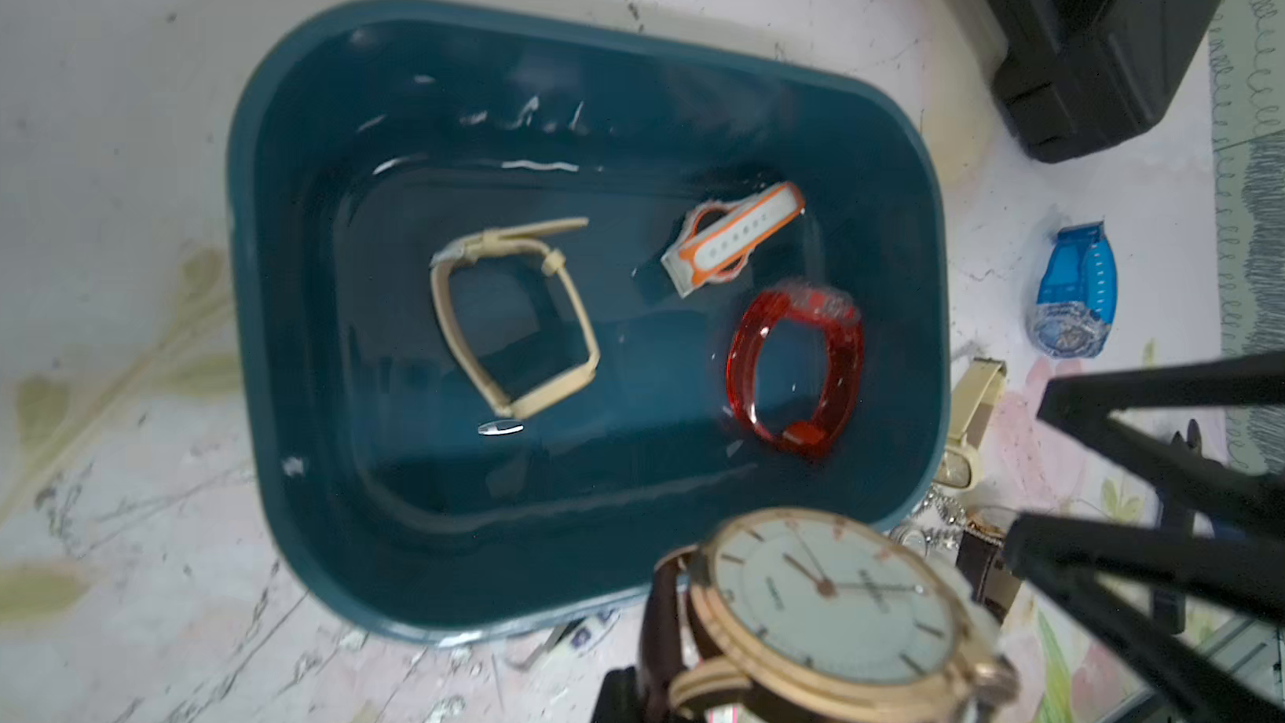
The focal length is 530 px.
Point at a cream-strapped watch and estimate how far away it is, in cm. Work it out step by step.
Pixel: (494, 244)
Opposite edges: (506, 228), (531, 415)
Size in the image = sqrt((531 - 506)**2 + (415 - 228)**2) = 189 px
True size ~ 6.4 cm
Depth = focal length * true size / size in the image = 530 * 6.4 / 189 = 17.9 cm
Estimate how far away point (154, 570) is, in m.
0.171
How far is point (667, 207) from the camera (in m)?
0.235
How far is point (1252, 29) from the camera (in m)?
0.456
